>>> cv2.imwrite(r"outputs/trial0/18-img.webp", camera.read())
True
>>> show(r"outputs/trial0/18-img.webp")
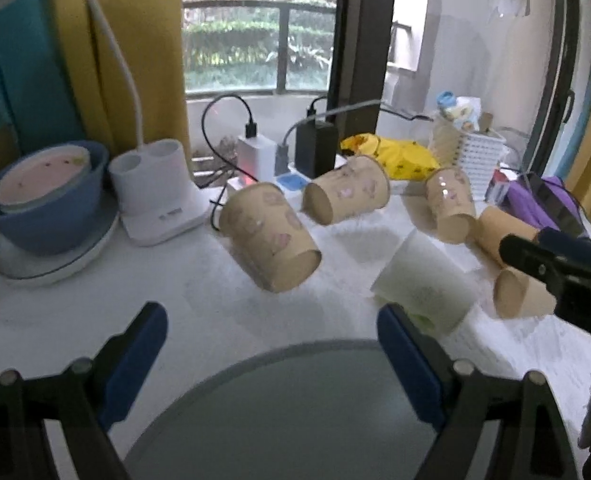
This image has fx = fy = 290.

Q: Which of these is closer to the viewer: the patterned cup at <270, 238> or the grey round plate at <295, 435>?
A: The grey round plate
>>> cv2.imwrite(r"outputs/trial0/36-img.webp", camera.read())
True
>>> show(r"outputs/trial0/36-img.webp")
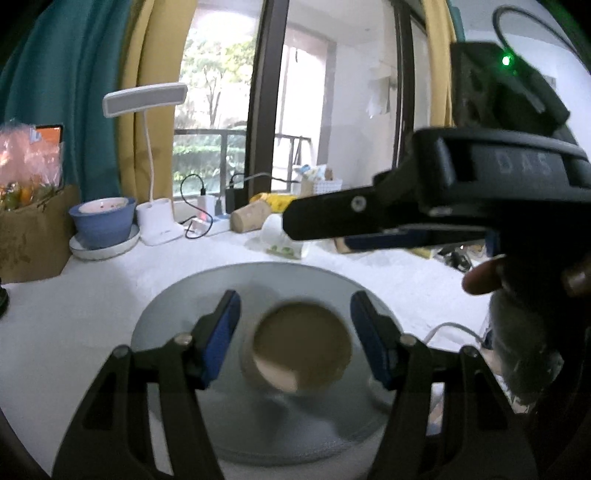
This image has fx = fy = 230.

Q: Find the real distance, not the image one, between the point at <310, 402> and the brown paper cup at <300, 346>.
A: Around 95 millimeters
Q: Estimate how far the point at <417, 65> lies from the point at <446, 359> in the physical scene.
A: Around 1697 millimeters
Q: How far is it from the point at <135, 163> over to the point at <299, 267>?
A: Around 430 millimeters
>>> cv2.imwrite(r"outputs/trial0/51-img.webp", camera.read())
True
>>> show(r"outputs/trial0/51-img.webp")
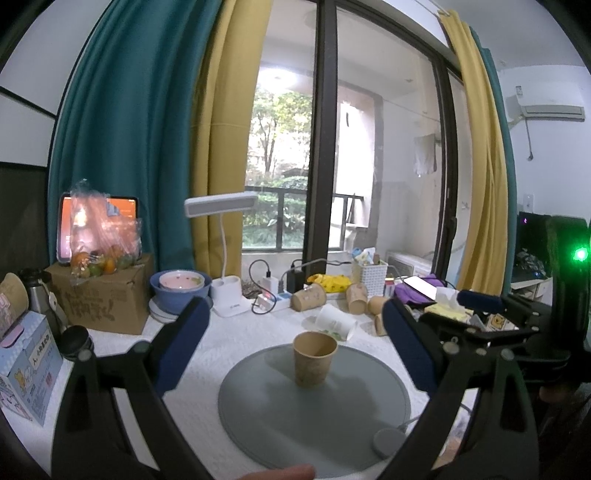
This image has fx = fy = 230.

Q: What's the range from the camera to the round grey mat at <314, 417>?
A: Around 258 millimeters
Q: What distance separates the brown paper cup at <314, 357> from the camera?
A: Around 298 millimeters
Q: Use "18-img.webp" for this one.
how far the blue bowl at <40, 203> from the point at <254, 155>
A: Around 226 millimeters
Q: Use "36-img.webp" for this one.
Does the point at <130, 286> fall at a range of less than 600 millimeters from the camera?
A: Yes
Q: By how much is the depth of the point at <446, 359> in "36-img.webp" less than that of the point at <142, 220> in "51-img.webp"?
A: 473 millimeters
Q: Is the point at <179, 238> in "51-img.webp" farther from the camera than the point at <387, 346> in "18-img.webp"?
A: Yes
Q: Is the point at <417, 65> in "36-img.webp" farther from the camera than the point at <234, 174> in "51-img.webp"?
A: Yes
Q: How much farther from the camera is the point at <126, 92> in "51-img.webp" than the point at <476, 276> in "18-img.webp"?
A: 91 millimeters
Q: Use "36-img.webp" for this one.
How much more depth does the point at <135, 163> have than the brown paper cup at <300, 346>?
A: Around 299 millimeters
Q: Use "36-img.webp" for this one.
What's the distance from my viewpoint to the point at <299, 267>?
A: Around 381 millimeters
